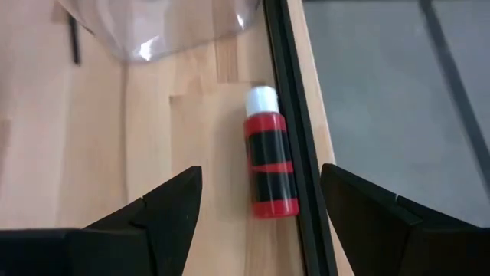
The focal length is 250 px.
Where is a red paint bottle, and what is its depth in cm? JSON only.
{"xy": [271, 172], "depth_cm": 17.8}
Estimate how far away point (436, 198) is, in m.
1.103
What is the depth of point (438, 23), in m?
1.356
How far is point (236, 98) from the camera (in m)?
0.223
